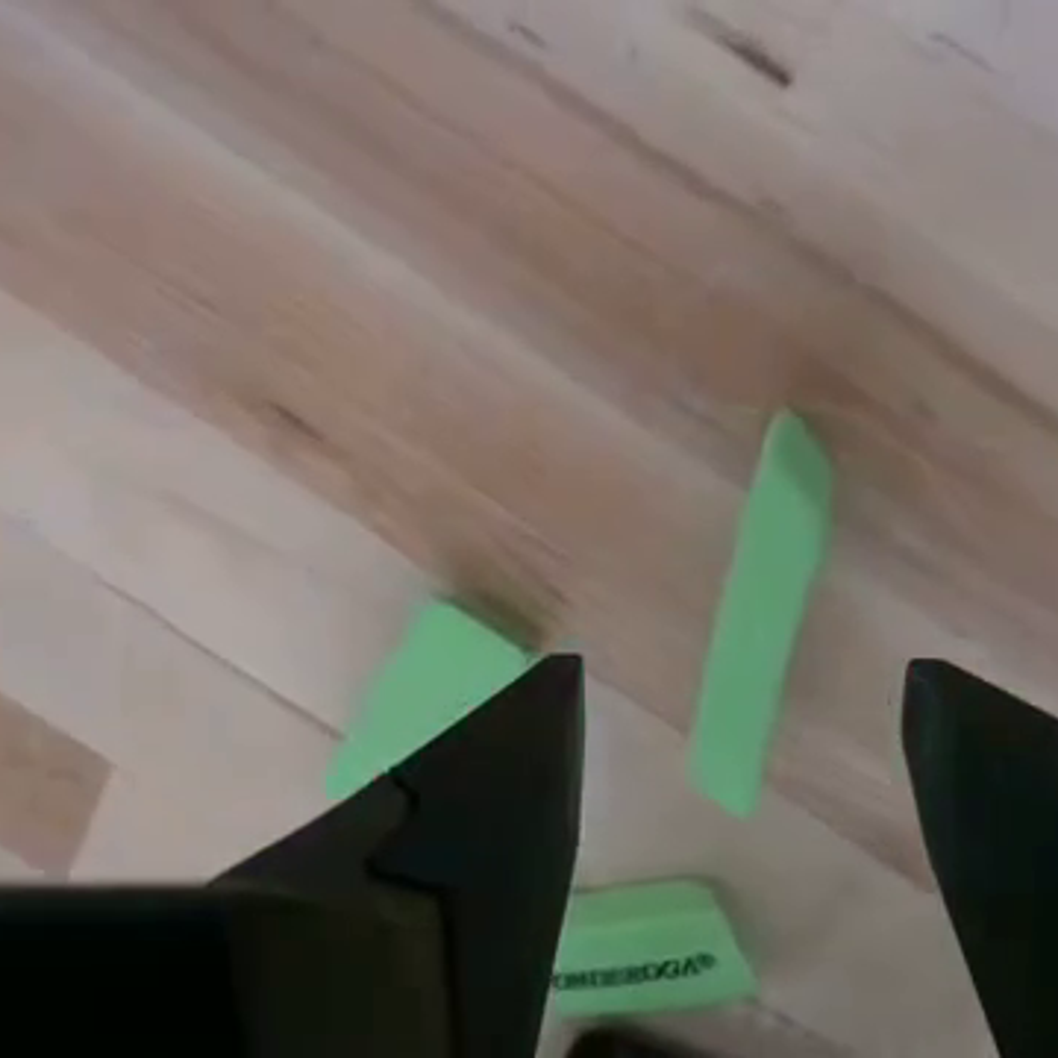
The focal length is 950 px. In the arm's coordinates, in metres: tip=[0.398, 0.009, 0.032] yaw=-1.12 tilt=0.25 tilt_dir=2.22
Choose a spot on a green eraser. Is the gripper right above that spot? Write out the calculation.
Green eraser: pixel (789, 498)
Where the gripper would land: (780, 579)
Offset right in the image ~ 0.000 m
Offset up in the image ~ 0.011 m
Image right, in the arm's axes = (cos(yaw), sin(yaw)) = (cos(-1.12), sin(-1.12)) = (0.436, -0.900)
Image up, in the arm's axes = (-sin(yaw), cos(yaw)) = (0.900, 0.436)
Move = offset right * image right + offset up * image up = 0.000 * (0.436, -0.900) + 0.011 * (0.900, 0.436) = (0.010, 0.005) m
Target = tip + move = (0.398, 0.009) + (0.010, 0.005) = (0.408, 0.014) m
Distance to move = sqrt(0.010**2 + 0.005**2) = 0.011 m
Lined up (within 0.02 m)? 0.011 < 0.02, so yes
